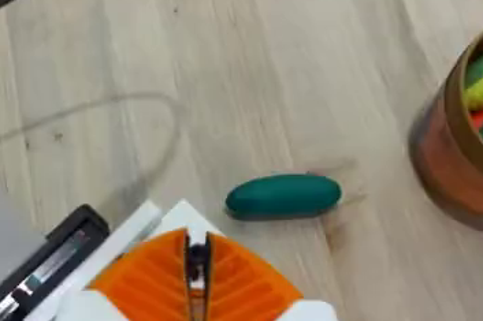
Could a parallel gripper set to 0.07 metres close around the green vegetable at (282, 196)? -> yes
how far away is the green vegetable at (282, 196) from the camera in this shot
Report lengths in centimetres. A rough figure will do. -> 39 centimetres
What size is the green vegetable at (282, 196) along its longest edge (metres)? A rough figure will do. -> 0.09 metres
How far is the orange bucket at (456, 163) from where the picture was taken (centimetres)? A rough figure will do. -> 37 centimetres
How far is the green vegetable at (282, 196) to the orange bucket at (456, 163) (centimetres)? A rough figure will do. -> 13 centimetres
